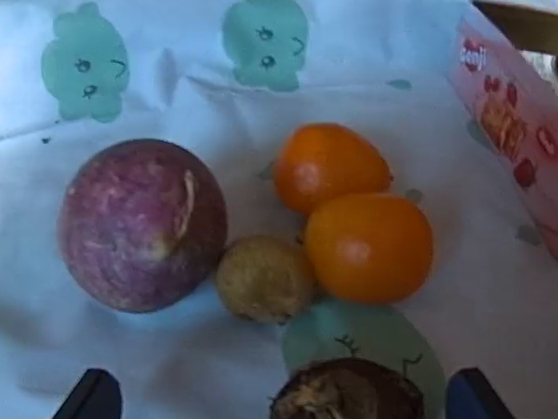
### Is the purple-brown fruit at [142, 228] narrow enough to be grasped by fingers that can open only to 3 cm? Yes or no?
no

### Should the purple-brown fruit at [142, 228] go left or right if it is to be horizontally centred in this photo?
right

